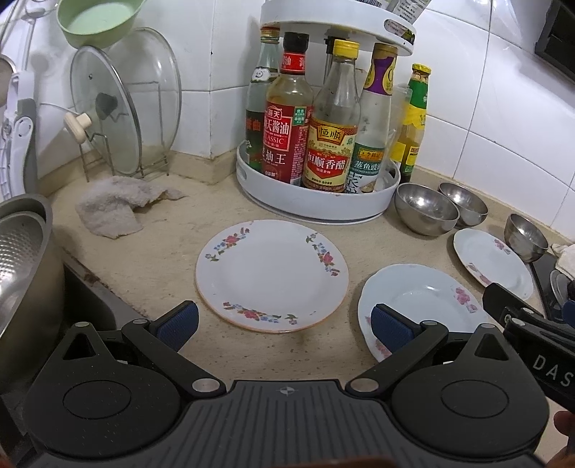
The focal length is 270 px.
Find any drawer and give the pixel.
no drawer in this image

Where in the image do you see a floral plate, and how far from the camera (in centimeters)?
(272,275), 30.8 centimetres

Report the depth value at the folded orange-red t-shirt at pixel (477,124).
no folded orange-red t-shirt visible

